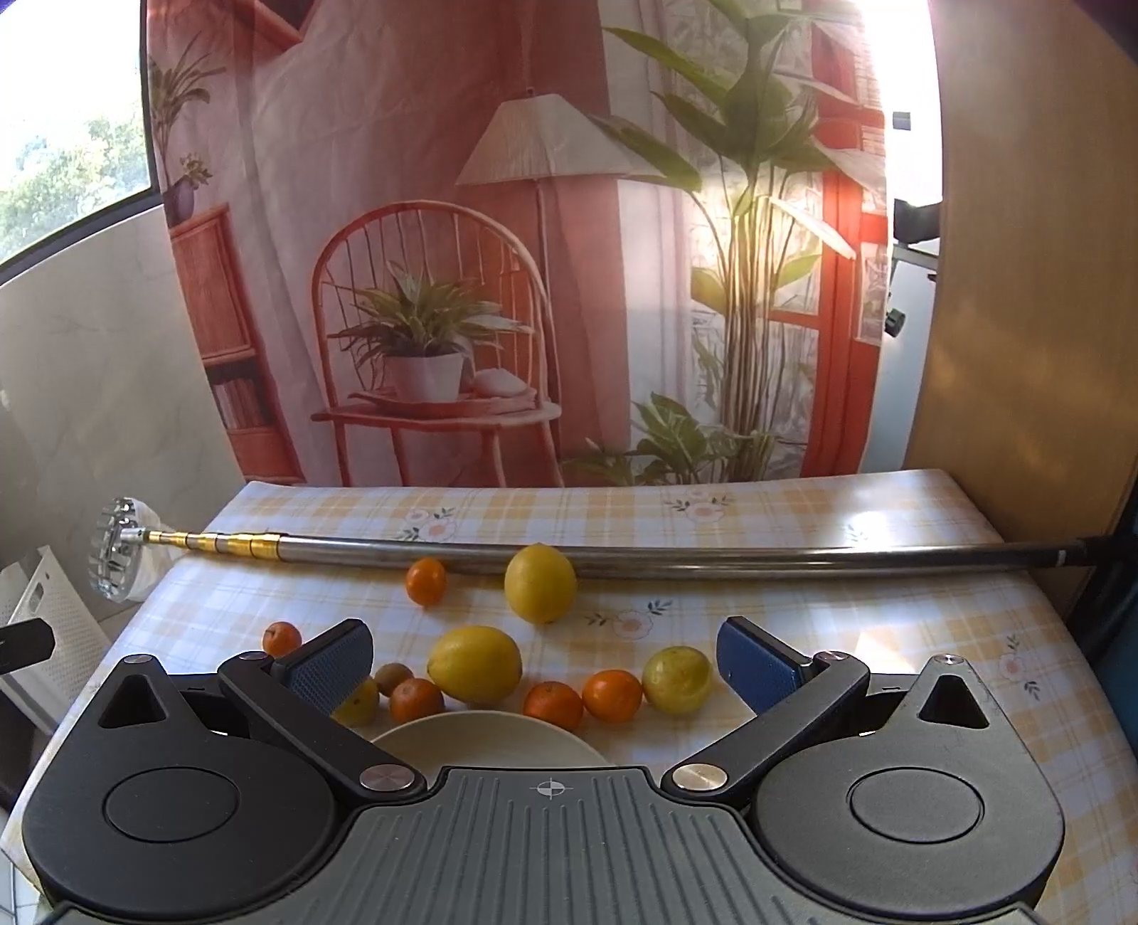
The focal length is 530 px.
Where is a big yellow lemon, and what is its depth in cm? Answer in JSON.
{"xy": [475, 664], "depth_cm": 32.9}
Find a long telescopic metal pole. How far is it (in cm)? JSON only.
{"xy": [641, 558], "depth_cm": 42.9}
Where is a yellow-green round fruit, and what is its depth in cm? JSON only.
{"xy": [678, 678], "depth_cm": 31.2}
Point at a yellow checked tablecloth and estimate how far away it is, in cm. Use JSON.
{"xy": [890, 640], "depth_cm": 34.0}
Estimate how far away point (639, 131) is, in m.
0.565
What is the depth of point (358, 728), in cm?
33.6
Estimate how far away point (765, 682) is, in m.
0.105
